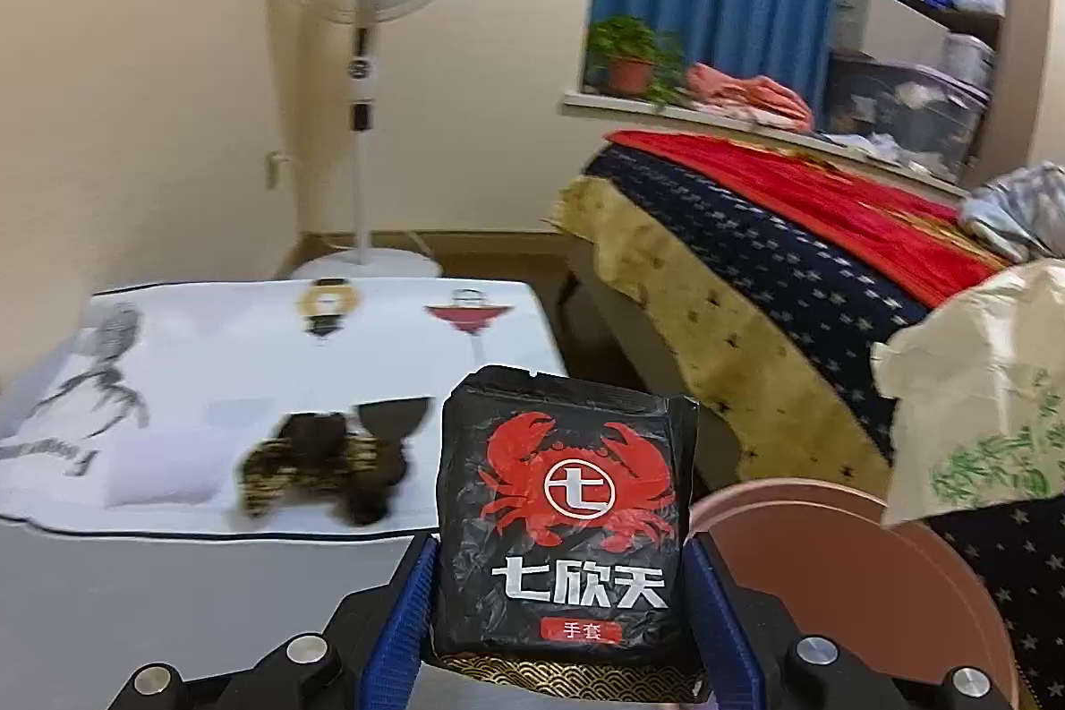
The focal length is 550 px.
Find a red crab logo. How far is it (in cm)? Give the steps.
Pixel: (617, 490)
Endpoints: (479, 474), (671, 489)
Span in pixels = √((671 - 479)² + (489 - 474)²) = 193 px
Physical span ≈ 4.6 cm
Depth = focal length × physical span / span in pixels = 550 × 4.6 / 193 = 13.1 cm
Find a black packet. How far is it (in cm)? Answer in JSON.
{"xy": [562, 485], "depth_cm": 12.6}
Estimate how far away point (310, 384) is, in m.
0.384
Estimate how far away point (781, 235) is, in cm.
50.3
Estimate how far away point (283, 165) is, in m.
1.144
